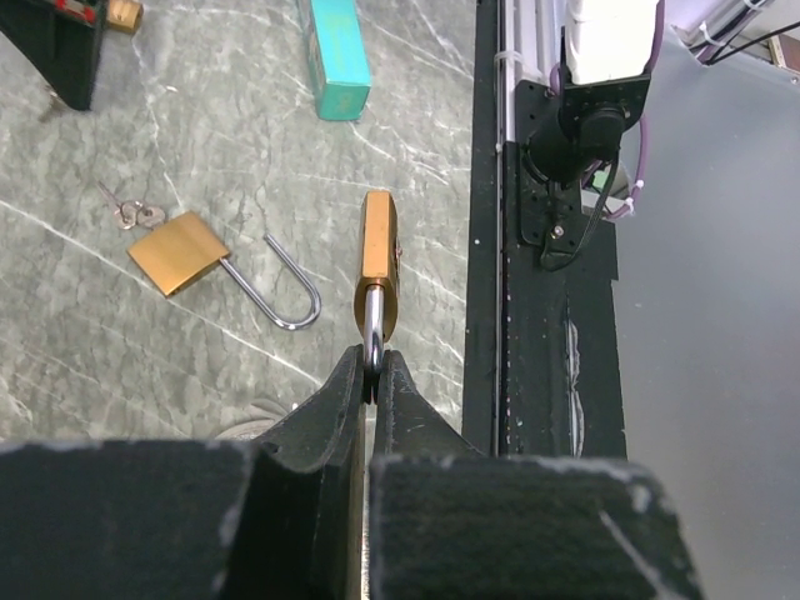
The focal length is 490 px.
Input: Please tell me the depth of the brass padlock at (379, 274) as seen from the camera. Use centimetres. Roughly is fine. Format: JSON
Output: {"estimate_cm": 13}
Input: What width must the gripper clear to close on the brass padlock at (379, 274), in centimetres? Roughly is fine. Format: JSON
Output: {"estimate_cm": 1}
